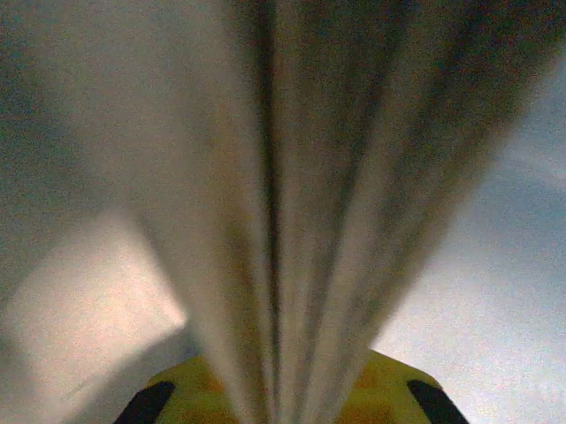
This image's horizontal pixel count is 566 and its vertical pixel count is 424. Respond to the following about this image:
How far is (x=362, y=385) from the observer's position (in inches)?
2.61

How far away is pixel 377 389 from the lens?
61 mm

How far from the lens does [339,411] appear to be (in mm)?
59
